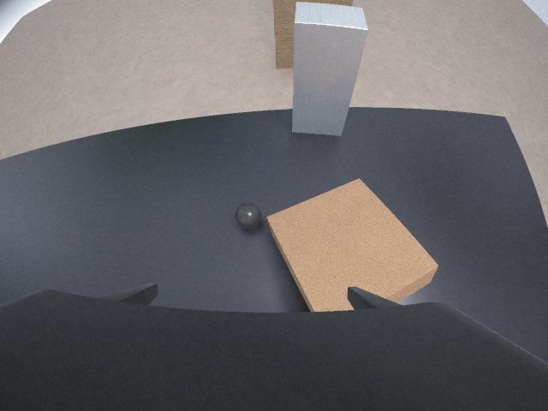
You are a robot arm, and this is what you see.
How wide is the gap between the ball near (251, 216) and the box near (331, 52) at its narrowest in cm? Around 15.9 cm
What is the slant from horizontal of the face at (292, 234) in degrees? Around 25 degrees
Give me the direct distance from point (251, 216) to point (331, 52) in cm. Around 25.0 cm
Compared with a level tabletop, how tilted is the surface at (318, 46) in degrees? Around 90 degrees
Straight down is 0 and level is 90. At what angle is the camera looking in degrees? Around 22 degrees
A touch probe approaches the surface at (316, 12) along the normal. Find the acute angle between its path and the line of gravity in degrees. Around 0 degrees
